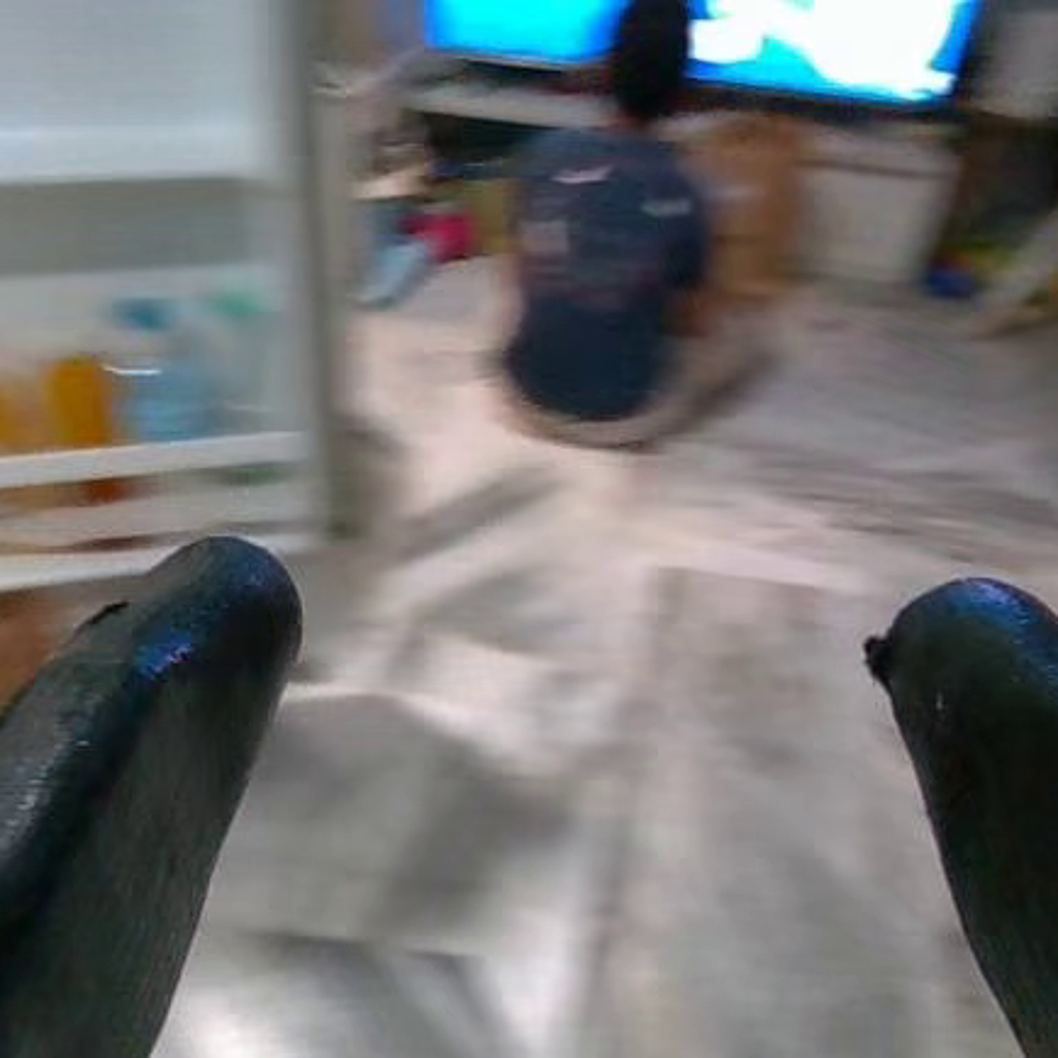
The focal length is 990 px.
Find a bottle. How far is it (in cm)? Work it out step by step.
Location: (157, 366)
Edge pixels: (137, 299), (177, 439)
Size in the image = √((177 - 137)² + (439 - 299)²) = 146 px
Actual size ≈ 12.8 cm
Distance = focal length × actual size / size in the image = 990 × 12.8 / 146 = 86.8 cm
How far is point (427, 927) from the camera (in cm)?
97.3
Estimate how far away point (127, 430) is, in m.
0.903
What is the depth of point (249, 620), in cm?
9.2
